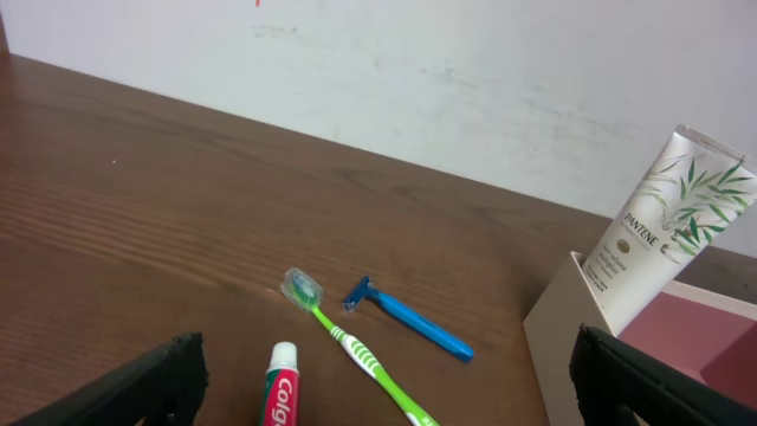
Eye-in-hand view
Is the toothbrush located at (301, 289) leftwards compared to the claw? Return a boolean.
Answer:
True
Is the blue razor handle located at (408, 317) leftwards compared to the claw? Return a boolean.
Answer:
False
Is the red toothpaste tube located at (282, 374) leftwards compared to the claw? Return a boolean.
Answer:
True
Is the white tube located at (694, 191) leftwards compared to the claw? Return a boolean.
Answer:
False
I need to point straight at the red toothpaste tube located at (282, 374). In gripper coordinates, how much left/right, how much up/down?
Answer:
Left by 62 millimetres / down by 123 millimetres.
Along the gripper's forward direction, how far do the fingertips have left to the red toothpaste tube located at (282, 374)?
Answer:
100 millimetres.
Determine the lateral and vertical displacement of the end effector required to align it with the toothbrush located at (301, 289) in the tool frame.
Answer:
Left by 66 millimetres / down by 121 millimetres.
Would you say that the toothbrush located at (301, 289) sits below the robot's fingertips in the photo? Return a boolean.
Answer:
False.
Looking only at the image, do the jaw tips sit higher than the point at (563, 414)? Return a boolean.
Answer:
True.
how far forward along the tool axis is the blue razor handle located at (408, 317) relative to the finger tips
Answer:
181 millimetres.
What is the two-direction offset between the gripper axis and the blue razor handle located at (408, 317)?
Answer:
Right by 23 millimetres / down by 148 millimetres.
